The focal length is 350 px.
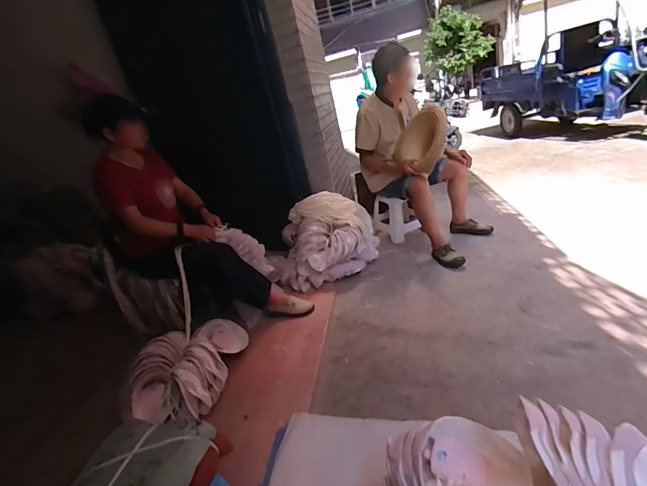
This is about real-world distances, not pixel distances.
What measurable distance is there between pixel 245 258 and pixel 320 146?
0.851 m

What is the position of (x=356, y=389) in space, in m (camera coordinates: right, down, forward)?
(0.113, 0.501, 1.188)

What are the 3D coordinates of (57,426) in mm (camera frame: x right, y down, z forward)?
(-1040, 715, 1356)

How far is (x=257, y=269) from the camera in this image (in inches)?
71.36

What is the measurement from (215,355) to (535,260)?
161.9cm

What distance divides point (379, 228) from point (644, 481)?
2.057 metres

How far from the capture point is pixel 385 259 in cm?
210.6

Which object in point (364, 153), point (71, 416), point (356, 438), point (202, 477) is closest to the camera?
point (202, 477)

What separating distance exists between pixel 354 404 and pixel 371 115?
1502mm

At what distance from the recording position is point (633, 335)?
121.3 cm

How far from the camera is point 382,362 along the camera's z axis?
50.55 inches

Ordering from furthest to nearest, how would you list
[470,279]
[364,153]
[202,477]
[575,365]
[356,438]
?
[364,153] > [470,279] > [575,365] > [356,438] > [202,477]

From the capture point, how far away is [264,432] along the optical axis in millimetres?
1109

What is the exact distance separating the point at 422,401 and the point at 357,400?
210 millimetres

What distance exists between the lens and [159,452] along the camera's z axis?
0.708 m

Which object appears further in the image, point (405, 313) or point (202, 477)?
point (405, 313)

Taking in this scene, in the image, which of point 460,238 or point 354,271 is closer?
point 354,271

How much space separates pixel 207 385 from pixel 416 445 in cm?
83.3

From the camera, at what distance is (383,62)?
1.905 metres

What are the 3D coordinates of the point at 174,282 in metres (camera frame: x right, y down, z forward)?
(-0.738, 0.195, 1.717)

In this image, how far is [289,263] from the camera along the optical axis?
79.16 inches

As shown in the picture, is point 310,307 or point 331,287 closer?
point 310,307

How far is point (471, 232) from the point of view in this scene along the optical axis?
2.216m
